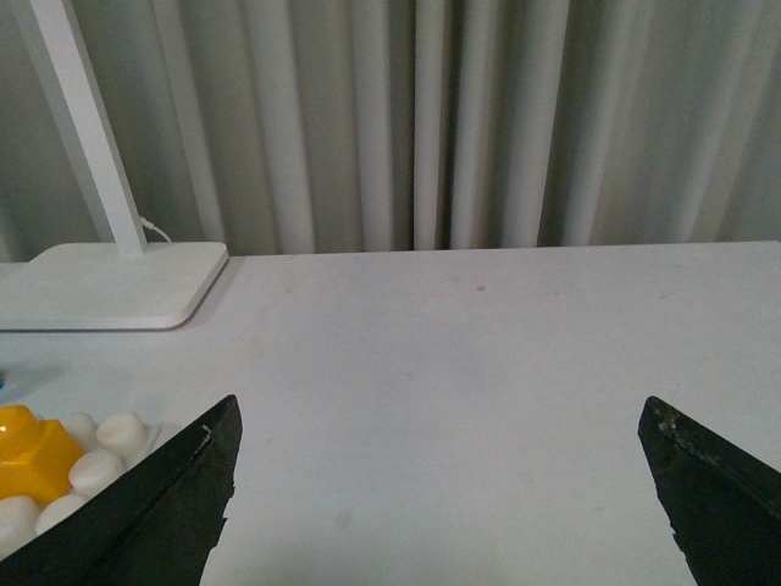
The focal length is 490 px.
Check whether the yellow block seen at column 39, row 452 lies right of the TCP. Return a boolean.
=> False
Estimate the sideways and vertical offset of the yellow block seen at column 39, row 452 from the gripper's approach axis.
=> Left 19.7 centimeters / down 13.1 centimeters
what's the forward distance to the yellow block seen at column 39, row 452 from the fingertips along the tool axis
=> 10.6 centimeters
